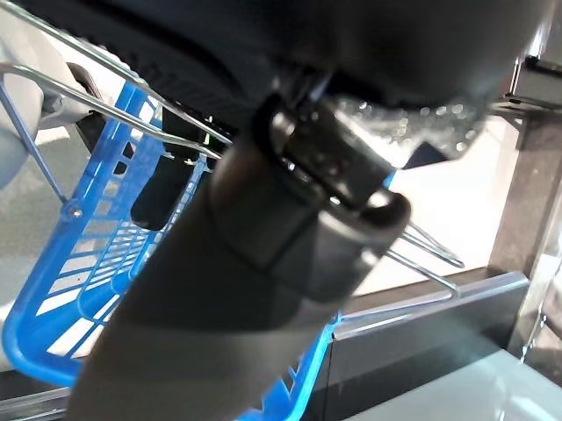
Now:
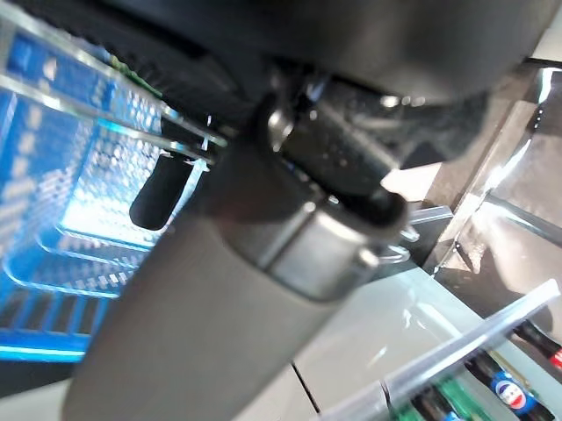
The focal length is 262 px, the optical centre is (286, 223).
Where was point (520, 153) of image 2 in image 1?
out of view
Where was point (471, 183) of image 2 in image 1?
[542, 243]
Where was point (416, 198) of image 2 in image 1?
[479, 265]
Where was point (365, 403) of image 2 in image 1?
out of view
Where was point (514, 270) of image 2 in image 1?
out of view
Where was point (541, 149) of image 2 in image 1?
out of view
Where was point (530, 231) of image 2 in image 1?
out of view
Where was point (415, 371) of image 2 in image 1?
out of view
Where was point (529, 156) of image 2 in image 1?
out of view
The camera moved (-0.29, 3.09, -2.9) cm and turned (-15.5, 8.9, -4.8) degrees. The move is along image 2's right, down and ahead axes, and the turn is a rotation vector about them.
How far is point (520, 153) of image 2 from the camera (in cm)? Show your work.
In image 1: out of view, so can't triangulate
Estimated depth ≈ 98.9 cm
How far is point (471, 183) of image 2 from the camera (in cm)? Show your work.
In image 1: (542, 243)
Lens distortion: small
Without the rotation = (542, 243) rotated by (15.5, -8.9, 4.8) degrees = (474, 191)
Parallax in y = 191 − 183 = 8 px, too small to triangulate
Estimated depth ≈ 96.8 cm
